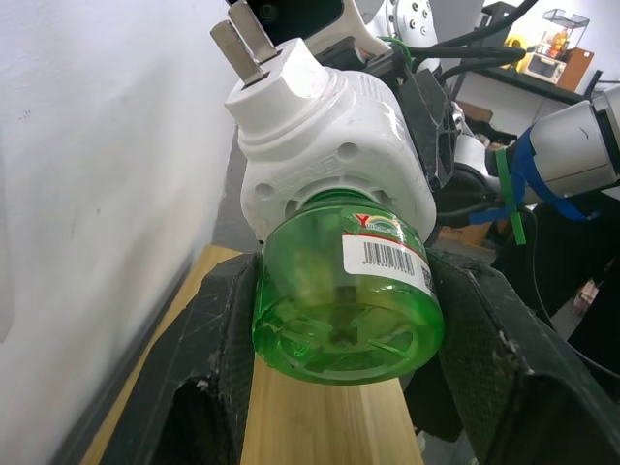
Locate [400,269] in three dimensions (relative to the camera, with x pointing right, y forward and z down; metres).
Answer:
(0.018, 0.075, 0.008)

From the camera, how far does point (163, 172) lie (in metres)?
0.441

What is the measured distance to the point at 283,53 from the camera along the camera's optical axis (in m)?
0.100

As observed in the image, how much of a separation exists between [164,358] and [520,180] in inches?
11.40

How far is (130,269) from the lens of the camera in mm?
416

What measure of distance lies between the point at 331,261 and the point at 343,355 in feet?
0.078

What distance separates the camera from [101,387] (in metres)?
0.395

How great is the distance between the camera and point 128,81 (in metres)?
0.325

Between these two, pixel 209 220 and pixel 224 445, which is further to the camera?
pixel 209 220

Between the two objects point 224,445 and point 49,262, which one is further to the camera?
point 49,262

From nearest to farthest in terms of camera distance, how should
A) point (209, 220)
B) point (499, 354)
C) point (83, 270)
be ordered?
point (499, 354), point (83, 270), point (209, 220)

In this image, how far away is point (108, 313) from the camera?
1.254 ft

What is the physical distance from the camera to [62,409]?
32.6 cm

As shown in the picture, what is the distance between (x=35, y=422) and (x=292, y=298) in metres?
0.325

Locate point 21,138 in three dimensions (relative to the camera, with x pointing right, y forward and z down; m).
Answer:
(-0.162, 0.216, -0.051)

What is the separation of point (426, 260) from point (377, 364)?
0.026 metres

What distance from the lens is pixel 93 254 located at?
0.327m

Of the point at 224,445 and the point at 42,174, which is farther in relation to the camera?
the point at 42,174

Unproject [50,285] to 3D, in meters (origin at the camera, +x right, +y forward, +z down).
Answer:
(-0.183, 0.272, 0.041)

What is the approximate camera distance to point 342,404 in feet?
1.276

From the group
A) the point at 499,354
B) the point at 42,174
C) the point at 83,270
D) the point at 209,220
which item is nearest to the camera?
the point at 499,354

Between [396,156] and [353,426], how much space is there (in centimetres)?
34.5

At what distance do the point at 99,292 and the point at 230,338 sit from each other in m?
0.342
